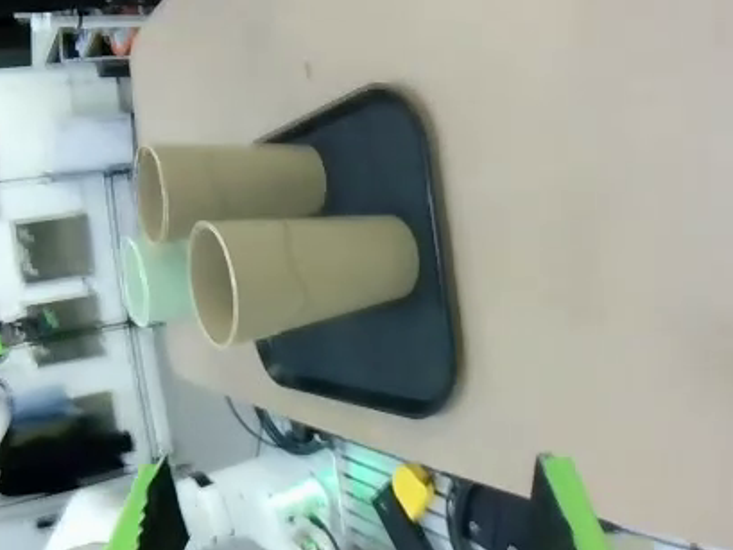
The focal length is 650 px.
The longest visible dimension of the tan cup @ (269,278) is 17.0 centimeters.
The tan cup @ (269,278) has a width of 7.3 centimeters.
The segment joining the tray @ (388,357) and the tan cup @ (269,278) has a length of 16.6 centimeters.
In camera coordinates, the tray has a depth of 54.2 centimeters.
